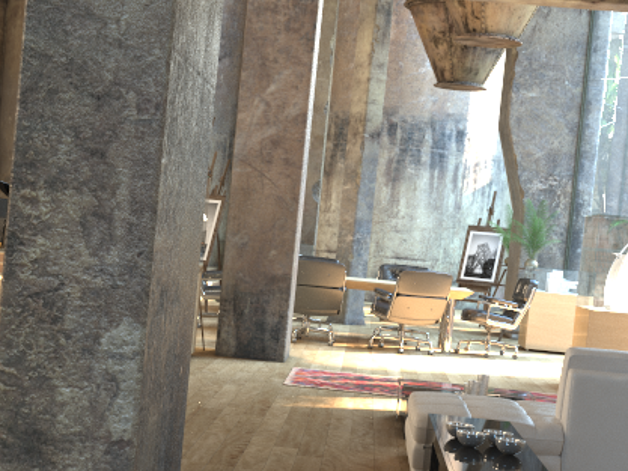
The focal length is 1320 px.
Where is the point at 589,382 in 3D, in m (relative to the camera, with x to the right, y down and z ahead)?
(1.26, 0.68, 6.13)

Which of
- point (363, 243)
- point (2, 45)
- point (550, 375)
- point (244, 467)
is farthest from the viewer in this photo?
point (2, 45)

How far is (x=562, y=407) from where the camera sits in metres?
6.31

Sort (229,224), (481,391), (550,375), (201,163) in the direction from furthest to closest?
(550,375), (229,224), (481,391), (201,163)

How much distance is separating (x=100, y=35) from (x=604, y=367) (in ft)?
10.9

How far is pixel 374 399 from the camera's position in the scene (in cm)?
950

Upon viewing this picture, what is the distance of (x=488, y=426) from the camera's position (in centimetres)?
579

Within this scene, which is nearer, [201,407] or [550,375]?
[201,407]

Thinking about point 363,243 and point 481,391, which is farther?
point 363,243

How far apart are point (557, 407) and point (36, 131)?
3351 millimetres

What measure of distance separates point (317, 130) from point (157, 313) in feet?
47.8

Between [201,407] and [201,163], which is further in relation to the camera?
[201,407]

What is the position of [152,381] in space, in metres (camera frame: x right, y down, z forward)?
(-0.50, 0.46, 4.09)

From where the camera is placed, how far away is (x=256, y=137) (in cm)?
1158

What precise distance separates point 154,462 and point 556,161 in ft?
46.6

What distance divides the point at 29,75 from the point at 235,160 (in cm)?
770

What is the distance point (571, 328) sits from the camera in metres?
15.9

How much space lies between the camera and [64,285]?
3878 millimetres

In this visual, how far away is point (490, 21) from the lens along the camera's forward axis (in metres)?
15.9

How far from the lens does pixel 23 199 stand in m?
3.88

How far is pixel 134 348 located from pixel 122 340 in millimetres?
42

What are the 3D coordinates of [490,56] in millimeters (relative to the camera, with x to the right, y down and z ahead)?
(2680, -2726, 20570)

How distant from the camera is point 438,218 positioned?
82.2ft
